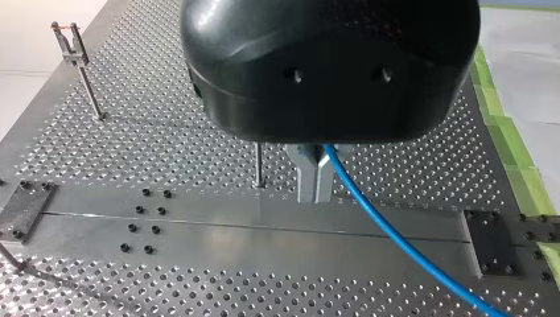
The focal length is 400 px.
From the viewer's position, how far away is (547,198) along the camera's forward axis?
592mm

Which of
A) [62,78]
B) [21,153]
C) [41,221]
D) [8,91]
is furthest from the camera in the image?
[8,91]

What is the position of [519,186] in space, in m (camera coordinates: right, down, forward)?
(0.354, 0.024, 0.606)

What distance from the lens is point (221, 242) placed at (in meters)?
0.524

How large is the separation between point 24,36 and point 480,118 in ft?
5.942

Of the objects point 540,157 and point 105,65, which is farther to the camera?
point 105,65

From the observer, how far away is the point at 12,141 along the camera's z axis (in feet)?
2.073

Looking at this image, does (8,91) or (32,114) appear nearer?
(32,114)

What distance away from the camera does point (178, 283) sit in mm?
484

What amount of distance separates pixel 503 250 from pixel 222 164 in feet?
1.340

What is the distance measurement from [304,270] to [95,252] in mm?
264

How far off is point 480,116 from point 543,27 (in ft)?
1.356

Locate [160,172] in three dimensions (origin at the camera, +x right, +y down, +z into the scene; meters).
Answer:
(-0.185, 0.002, 0.601)

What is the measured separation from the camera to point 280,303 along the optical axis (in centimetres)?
47.2

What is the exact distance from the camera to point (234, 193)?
0.578 meters

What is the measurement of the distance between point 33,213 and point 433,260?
0.531 m

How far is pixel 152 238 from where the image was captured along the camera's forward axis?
523 mm

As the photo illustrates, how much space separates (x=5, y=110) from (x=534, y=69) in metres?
1.902

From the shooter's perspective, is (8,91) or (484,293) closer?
(484,293)

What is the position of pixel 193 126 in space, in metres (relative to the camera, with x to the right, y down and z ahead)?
(-0.152, -0.075, 0.671)

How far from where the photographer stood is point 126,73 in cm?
76.3

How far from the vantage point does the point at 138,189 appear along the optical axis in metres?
0.577

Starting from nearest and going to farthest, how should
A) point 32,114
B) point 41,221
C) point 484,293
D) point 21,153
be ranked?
point 484,293, point 41,221, point 21,153, point 32,114
